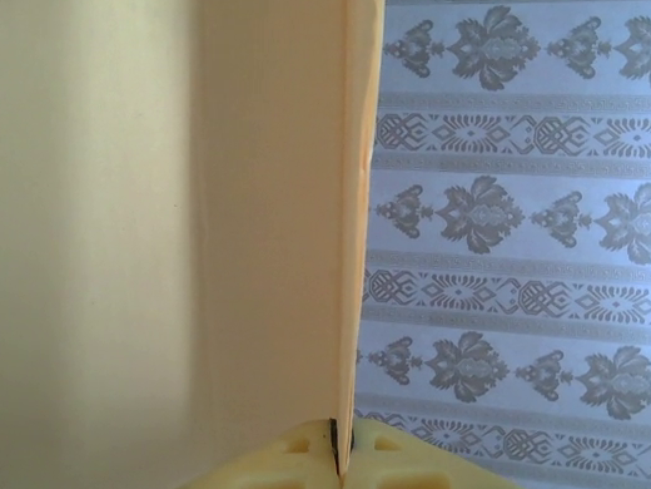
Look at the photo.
- How far is the point at <622, 230> from where the picture was taken? Roughly is fine. Spell it out.
- four hundred eleven millimetres
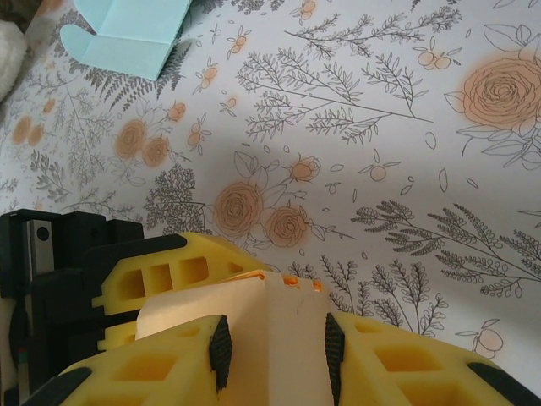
- How far is the point at <156, 234> from where the picture was taken? Roughly is fine. Spell it out.
- two hundred sixty-two millimetres
